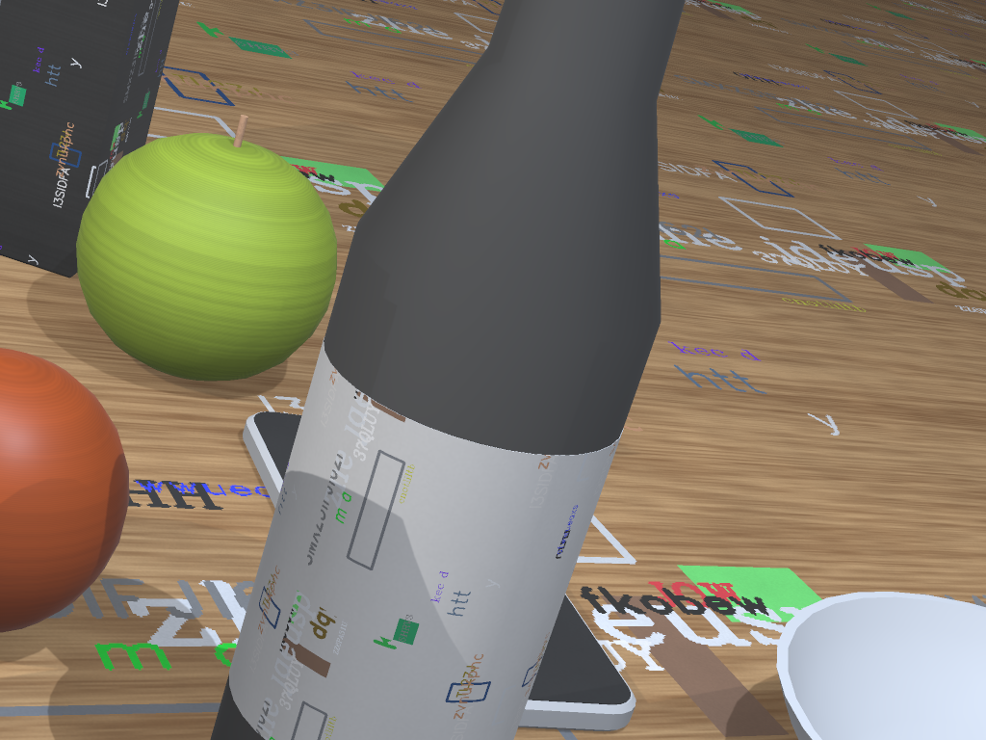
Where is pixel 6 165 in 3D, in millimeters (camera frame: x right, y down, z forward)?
(-171, -72, 640)

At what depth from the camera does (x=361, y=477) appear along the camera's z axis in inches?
13.06

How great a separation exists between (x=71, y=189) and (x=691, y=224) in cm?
43.1

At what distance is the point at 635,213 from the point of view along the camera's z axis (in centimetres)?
32.4

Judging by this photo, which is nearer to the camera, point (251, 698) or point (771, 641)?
point (251, 698)

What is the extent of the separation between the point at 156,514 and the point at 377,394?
0.201 meters

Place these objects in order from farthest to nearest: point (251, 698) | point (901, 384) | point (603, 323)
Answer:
point (901, 384) → point (251, 698) → point (603, 323)

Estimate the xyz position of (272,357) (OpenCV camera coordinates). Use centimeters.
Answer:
(-7.1, -0.4, 58.6)

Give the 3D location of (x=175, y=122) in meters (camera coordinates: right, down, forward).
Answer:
(-0.152, -0.118, 0.872)

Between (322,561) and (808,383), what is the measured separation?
0.484 m

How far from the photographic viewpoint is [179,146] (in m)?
0.576

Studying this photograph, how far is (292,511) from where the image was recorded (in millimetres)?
347

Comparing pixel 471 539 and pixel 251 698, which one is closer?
pixel 471 539

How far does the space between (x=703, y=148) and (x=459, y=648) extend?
0.867 m

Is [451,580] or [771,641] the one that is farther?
[771,641]

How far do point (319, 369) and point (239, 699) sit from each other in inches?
2.75

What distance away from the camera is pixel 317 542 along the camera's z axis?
34.0 centimetres

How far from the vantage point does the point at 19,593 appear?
1.325ft

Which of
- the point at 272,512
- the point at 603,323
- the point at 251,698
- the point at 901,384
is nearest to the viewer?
the point at 603,323

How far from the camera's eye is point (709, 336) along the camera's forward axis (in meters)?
0.811

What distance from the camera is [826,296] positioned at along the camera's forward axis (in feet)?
3.058

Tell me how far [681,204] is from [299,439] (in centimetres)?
69.4

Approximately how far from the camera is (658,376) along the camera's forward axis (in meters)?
0.742
